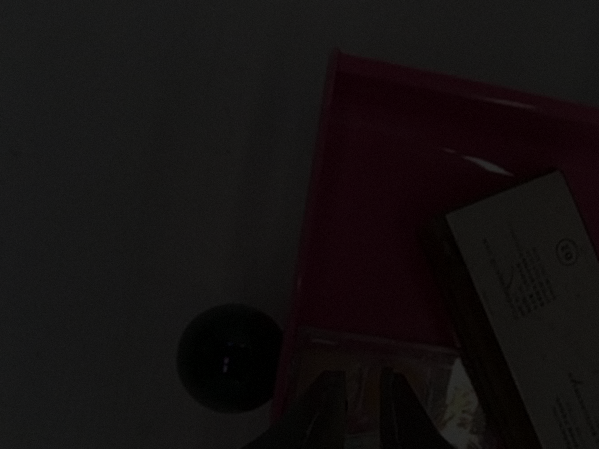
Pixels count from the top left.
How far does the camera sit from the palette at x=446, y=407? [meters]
0.204 metres
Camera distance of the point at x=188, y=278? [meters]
0.253 metres
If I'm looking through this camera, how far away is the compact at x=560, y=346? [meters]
0.196 metres
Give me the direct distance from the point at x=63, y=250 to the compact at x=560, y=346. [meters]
0.165 metres
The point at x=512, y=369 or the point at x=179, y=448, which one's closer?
The point at x=512, y=369
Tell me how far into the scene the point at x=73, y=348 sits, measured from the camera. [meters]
0.243 metres
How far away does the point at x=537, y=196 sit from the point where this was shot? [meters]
0.202 metres
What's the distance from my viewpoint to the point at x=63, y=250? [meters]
0.245 metres
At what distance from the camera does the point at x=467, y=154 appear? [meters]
0.220 metres
